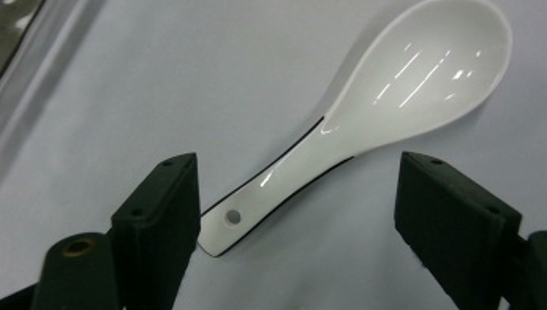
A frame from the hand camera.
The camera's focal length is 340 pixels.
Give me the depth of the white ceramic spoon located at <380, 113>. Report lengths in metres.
About 0.137m.
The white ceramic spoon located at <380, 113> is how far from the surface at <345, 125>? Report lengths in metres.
They're about 0.015m apart.
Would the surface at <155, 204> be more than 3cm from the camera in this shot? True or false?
True.
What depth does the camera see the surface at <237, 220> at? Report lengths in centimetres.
13.9cm, roughly.
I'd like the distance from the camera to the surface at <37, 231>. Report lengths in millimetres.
That's 144mm.
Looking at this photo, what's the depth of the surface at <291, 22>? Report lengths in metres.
The camera is 0.143m from the surface at <291, 22>.
